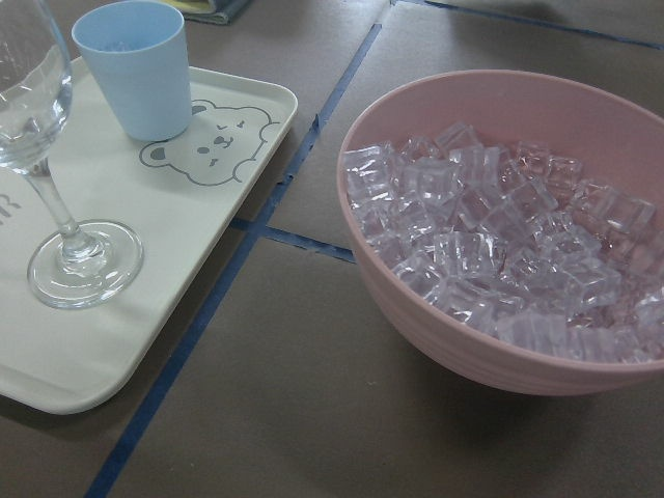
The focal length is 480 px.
**Question:** Need depth of the point at 137,234 from the camera. Measure in centimeters.
**Answer:** 32.8 cm

**Question:** Find out if the point at 111,229 is farther than 63 cm from the camera
**Answer:** no

**Question:** What is the true 3D distance from the point at 314,375 to the point at 111,229? Measure in centimeters.
**Answer:** 17.3 cm

**Question:** Depth estimate for the point at 43,291, please. Measure in centimeters.
**Answer:** 29.6 cm

**Question:** Given the point at 287,319 and the point at 219,474, return the one farther from the camera.
**Answer:** the point at 287,319

